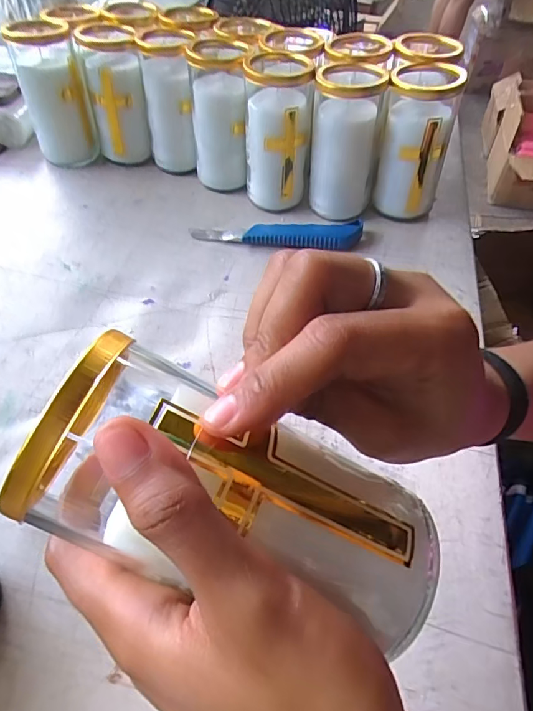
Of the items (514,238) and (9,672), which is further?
(514,238)

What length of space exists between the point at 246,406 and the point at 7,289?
0.380 m

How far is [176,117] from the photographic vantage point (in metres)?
0.512

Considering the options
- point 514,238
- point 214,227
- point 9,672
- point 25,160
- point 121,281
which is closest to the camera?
point 9,672

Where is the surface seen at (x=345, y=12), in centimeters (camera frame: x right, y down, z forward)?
(18.0, -77.6, 104.0)

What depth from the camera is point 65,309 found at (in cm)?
41.4

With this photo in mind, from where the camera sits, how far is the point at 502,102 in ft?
6.794

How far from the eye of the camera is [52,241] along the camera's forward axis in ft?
1.540

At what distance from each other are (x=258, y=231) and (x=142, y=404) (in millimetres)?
330

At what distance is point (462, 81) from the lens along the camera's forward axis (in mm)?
422

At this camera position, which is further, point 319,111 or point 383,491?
point 319,111

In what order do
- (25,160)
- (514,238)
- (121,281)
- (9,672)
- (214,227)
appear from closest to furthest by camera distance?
(9,672) → (121,281) → (214,227) → (25,160) → (514,238)

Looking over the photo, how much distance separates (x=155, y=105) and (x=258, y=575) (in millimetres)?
531

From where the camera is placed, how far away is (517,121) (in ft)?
5.688

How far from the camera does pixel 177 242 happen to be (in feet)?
1.592

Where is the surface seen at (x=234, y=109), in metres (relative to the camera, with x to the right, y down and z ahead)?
(-0.033, -0.255, 0.477)

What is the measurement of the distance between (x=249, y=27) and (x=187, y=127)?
0.417 feet

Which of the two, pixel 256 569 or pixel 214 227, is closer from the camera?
pixel 256 569

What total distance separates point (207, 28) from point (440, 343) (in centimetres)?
52.3

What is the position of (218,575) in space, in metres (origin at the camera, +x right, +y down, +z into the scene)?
(-0.012, 0.055, 0.116)

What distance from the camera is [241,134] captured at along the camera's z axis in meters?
0.492

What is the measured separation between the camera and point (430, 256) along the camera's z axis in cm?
46.6

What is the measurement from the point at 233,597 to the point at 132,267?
1.280ft
